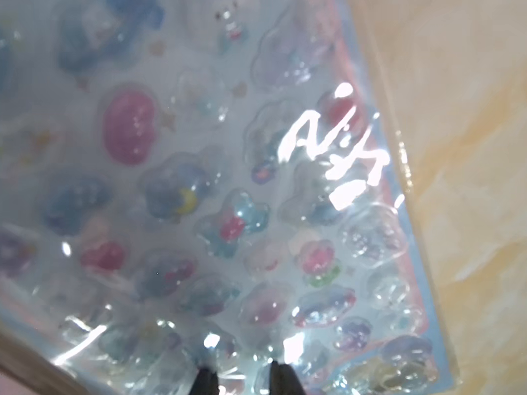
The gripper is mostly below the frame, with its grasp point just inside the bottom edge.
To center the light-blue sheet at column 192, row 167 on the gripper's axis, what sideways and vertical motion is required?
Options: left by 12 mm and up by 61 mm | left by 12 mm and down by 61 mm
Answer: left by 12 mm and up by 61 mm
